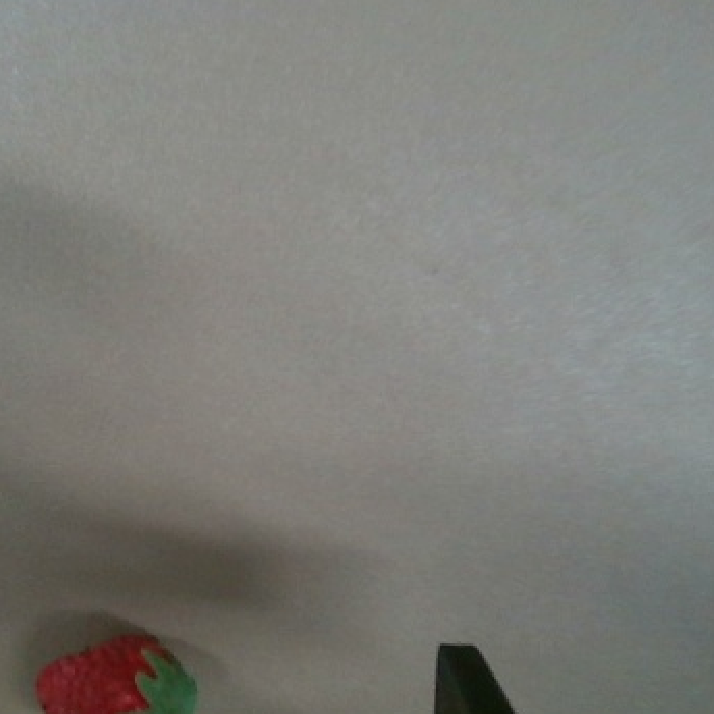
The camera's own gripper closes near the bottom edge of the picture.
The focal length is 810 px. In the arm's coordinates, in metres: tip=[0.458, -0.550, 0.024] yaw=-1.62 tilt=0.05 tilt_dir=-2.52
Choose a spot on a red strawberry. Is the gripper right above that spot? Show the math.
Red strawberry: at (117, 698)
Going straight down, the gripper lands at: (205, 628)
Error right in the image ≈ -0.019 m
Error up in the image ≈ -0.007 m
Image right, in the arm's axes = (cos(yaw), sin(yaw)) = (cos(-1.62), sin(-1.62)) = (-0.049, -0.999)
Image up, in the arm's axes = (-sin(yaw), cos(yaw)) = (0.999, -0.049)
Move = error right × image right + error up × image up = -0.019 × (-0.049, -0.999) + (-0.007) × (0.999, -0.049) = (-0.006, 0.019) m
Target = tip + move = (0.458, -0.550) + (-0.006, 0.019) = (0.452, -0.531) m
Length of the move = √((-0.006)² + 0.019²) = 0.01992 m
Lined up (within 0.02 m)? 0.01992 < 0.02, so yes
